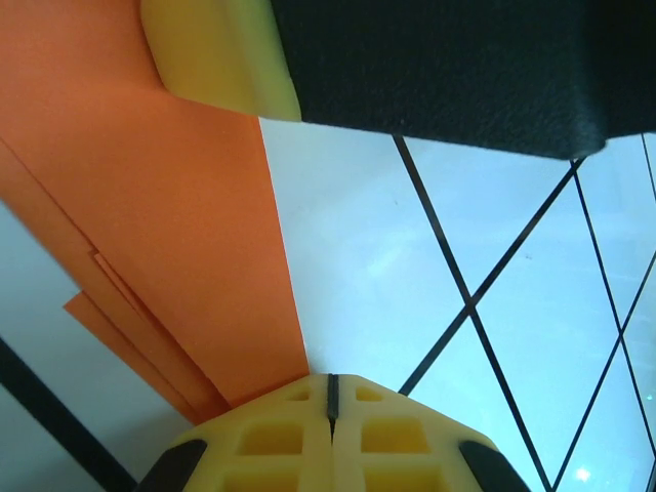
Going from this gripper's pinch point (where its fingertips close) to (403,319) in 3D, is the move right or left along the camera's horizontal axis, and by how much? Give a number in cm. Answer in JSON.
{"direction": "right", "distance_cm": 2.0}

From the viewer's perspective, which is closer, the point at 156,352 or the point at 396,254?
the point at 156,352

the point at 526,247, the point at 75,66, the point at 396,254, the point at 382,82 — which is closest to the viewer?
the point at 382,82

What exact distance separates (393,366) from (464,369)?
34mm

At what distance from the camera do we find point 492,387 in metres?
0.142

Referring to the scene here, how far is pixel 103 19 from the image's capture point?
69mm

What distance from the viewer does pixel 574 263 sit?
0.183m

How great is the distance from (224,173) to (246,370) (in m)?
0.041

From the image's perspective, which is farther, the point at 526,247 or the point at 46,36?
the point at 526,247

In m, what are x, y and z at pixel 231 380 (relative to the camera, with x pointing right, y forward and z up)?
(-0.020, 0.083, -0.027)

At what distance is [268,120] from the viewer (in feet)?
0.296

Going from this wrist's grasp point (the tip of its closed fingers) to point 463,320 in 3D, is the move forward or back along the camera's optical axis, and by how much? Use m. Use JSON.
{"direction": "forward", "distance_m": 0.039}

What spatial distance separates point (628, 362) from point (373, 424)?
22.5 centimetres

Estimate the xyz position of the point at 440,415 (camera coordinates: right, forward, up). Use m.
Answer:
(0.020, 0.071, -0.029)

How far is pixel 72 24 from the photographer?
0.066 m

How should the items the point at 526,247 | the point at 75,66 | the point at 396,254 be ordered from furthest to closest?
the point at 526,247 → the point at 396,254 → the point at 75,66

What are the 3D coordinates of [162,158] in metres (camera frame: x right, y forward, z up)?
(-0.030, 0.075, 0.017)

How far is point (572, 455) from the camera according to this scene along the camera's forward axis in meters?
0.180

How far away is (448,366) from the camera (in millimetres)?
127

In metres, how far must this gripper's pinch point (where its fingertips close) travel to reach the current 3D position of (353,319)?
0.020

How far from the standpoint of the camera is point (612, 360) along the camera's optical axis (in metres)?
0.210

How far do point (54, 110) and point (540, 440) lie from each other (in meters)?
0.191

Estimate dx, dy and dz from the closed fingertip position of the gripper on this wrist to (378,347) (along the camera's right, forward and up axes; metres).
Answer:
(0.013, 0.015, 0.007)

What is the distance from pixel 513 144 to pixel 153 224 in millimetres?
61

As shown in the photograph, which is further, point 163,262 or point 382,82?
point 163,262

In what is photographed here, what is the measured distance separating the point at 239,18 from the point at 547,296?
165 millimetres

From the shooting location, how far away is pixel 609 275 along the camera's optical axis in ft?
0.684
